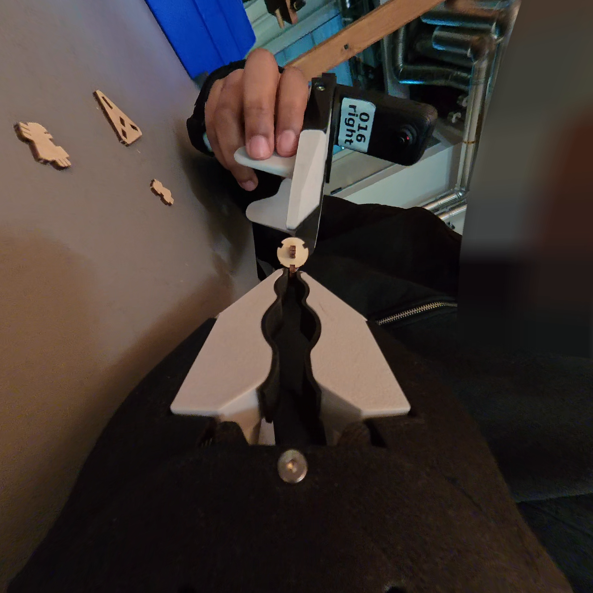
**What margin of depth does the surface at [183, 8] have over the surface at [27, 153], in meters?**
Behind the surface at [27, 153], at a greater camera distance, sits the surface at [183, 8], by 0.204m.

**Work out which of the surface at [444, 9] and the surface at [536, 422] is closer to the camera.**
In the comparison between the surface at [444, 9] and the surface at [536, 422], the closer to the camera is the surface at [536, 422].

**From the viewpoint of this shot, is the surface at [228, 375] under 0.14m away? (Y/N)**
Y

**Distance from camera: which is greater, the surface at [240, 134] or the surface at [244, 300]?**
From the camera's viewpoint, the farther of the surface at [240, 134] and the surface at [244, 300] is the surface at [240, 134].

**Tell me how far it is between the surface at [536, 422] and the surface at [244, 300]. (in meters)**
Measured in 3D, the distance from the surface at [536, 422] to the surface at [244, 300] is 0.249m.

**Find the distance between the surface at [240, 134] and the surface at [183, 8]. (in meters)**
The direct distance between the surface at [240, 134] and the surface at [183, 8] works out to 0.267m.

